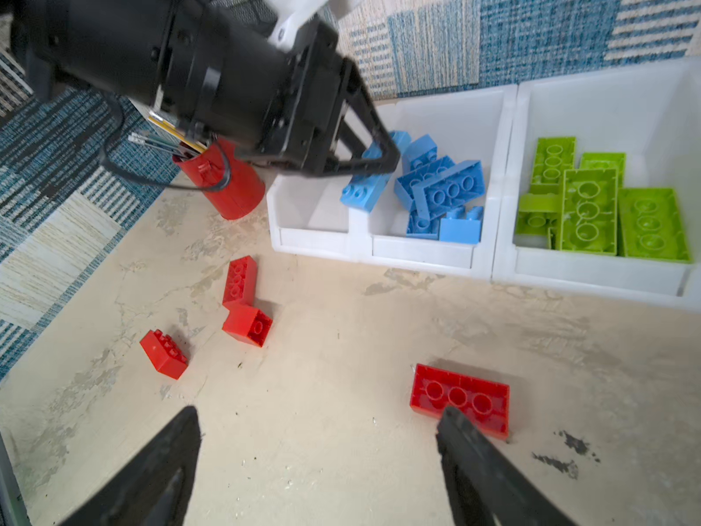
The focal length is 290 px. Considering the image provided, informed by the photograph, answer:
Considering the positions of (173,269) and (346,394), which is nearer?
(346,394)

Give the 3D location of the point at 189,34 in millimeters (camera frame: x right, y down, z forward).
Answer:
(-74, -98, 127)

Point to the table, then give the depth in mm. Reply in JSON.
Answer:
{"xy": [313, 455], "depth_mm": 253}

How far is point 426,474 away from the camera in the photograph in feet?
0.740

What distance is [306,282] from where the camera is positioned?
0.356 metres

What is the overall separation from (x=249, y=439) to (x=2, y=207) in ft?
1.997

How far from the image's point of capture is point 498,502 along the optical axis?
69 mm

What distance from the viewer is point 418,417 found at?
0.247 meters

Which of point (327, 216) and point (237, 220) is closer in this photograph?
point (327, 216)

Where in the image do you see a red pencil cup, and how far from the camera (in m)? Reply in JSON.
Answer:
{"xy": [234, 191], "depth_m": 0.441}

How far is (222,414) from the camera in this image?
297 mm

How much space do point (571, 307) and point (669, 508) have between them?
119mm

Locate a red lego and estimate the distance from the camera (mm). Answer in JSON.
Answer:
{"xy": [459, 395], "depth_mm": 230}

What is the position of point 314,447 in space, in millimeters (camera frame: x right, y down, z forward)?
(-32, 150, 256)

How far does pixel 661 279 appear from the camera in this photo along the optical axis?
0.706 ft

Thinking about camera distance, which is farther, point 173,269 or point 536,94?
point 173,269

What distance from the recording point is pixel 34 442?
0.355 metres

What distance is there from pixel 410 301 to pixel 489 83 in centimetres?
36.5

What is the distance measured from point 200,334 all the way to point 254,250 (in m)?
0.129

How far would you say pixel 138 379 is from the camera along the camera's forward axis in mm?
358
